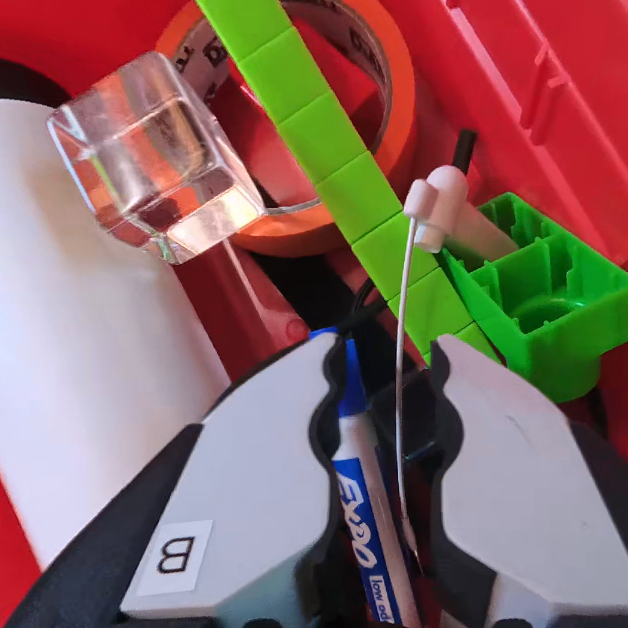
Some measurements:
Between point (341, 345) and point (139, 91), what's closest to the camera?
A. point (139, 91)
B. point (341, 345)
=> B
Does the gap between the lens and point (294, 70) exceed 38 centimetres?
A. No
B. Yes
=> A
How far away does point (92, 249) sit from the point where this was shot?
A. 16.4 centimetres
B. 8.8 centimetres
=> A
